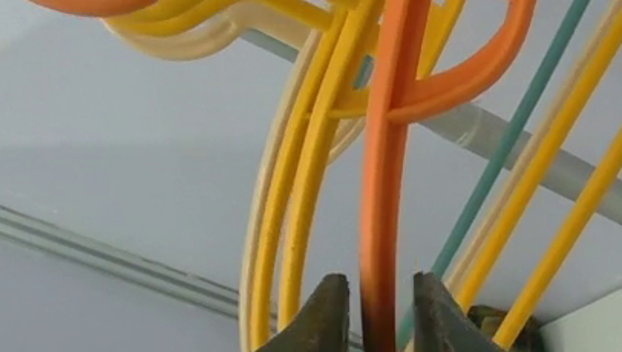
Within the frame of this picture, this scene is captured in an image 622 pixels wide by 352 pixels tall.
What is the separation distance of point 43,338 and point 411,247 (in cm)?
49.9

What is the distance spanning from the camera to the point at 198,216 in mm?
835

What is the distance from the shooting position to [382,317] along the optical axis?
0.125 m

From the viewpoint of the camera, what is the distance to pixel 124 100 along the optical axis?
0.687m

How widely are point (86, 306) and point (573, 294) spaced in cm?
64.5

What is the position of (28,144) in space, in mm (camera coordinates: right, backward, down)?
(-320, -802, -34)

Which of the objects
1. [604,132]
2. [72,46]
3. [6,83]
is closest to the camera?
[604,132]

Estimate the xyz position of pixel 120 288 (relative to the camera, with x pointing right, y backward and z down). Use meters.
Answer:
(-0.265, -0.961, 0.160)

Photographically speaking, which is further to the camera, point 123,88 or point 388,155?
point 123,88

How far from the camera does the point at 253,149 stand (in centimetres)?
69.5

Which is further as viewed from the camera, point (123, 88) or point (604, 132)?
point (123, 88)

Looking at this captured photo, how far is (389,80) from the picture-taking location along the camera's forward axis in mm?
119

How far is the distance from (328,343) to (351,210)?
65.5 cm

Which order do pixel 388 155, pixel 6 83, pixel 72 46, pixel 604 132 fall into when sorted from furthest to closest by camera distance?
pixel 6 83 → pixel 72 46 → pixel 604 132 → pixel 388 155

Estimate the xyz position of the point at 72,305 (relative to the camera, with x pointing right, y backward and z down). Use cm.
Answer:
(-31.9, -93.1, 17.7)

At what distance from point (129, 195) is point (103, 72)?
0.706 feet

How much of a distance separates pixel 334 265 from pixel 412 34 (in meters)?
0.762

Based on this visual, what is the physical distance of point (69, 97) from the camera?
70.9 cm

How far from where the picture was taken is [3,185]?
0.901 m

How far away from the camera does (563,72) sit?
1.671 ft

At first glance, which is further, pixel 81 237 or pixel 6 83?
pixel 81 237

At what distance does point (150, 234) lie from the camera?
90.8cm

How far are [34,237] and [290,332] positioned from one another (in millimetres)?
910
